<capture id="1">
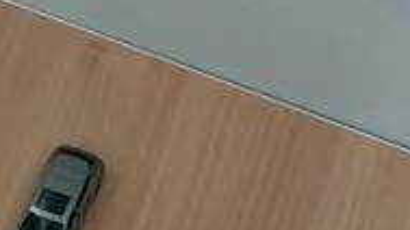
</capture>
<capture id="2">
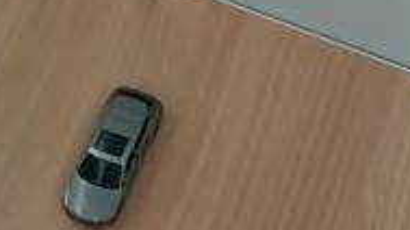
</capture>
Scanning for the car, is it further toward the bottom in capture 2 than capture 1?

no

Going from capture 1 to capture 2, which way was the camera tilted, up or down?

down

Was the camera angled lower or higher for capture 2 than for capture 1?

lower

